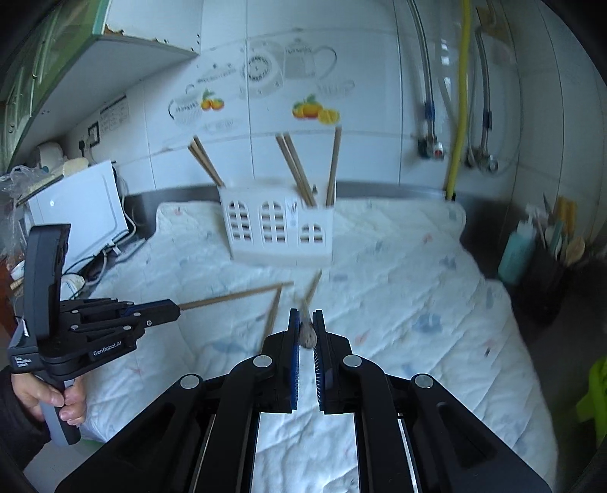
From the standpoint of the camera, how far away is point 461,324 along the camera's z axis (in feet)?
0.844

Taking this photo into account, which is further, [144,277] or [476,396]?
[144,277]

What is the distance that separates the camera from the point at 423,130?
0.390m

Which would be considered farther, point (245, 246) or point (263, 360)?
point (245, 246)

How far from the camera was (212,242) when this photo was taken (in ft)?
1.632

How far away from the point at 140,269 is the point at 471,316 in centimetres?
60.7

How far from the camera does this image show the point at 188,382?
64 mm

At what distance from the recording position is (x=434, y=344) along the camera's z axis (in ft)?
0.784

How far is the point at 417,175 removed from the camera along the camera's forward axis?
1.463 ft

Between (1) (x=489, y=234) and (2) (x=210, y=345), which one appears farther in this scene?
(1) (x=489, y=234)

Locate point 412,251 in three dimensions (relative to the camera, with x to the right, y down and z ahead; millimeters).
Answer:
(220, -12, 432)

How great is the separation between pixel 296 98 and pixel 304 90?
25 mm

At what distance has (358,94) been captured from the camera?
15.02 inches

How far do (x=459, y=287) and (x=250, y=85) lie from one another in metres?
0.575

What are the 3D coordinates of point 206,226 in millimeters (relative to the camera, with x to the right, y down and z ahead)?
(-242, -78, 551)

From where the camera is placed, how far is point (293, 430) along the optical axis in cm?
17.2

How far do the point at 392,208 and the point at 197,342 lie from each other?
433 mm

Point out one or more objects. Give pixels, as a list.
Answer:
- white appliance [76,212]
